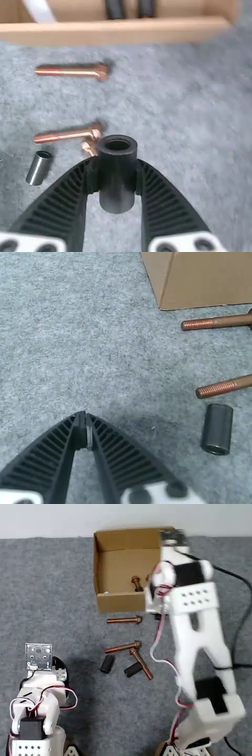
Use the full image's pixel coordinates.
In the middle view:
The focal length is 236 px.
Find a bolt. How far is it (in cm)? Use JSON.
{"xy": [221, 320], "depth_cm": 22.3}
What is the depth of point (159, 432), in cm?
18.1
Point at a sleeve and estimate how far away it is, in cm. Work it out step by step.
Pixel: (216, 428)
Edges: (214, 454), (219, 403)
Span in pixels = √((219 - 214)² + (454 - 403)²) = 51 px
Actual span ≈ 3.6 cm
Depth = focal length · actual span / span in pixels = 236 · 3.6 / 51 = 16.7 cm
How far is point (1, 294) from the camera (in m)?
0.26
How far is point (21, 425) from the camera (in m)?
0.18
